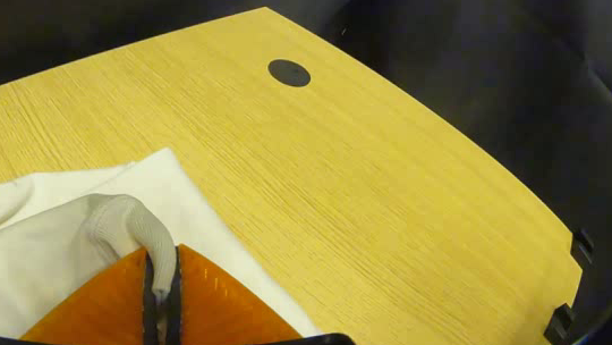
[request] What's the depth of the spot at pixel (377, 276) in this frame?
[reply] 280 mm or so.
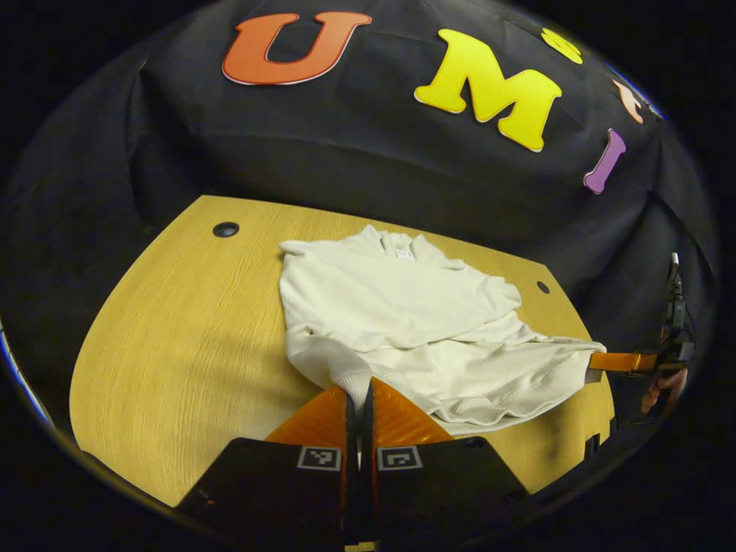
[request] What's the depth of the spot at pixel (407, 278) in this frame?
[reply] 479 mm or so.
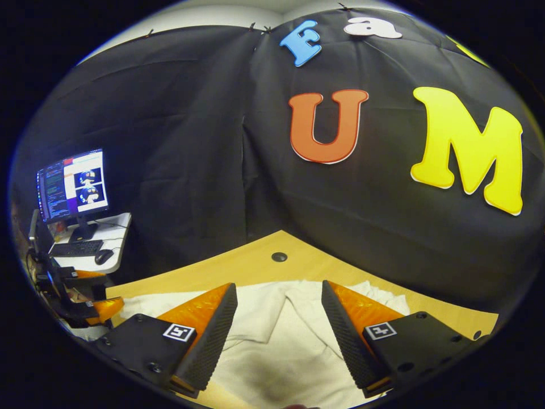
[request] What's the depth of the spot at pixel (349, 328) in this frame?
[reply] 71 mm or so.
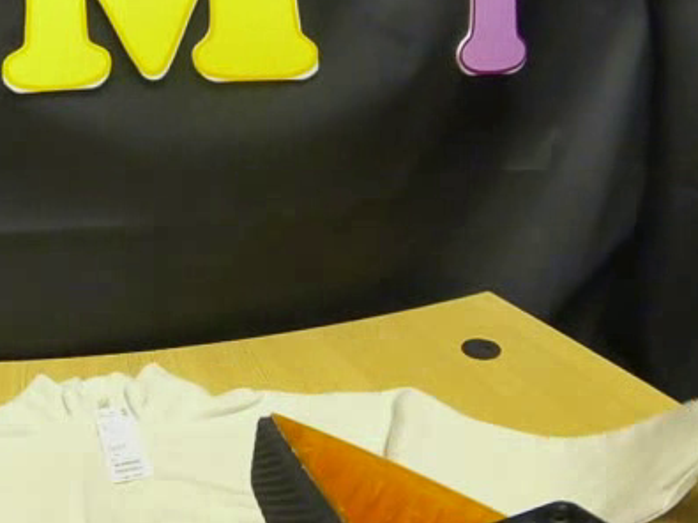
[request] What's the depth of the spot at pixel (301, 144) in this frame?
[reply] 650 mm or so.
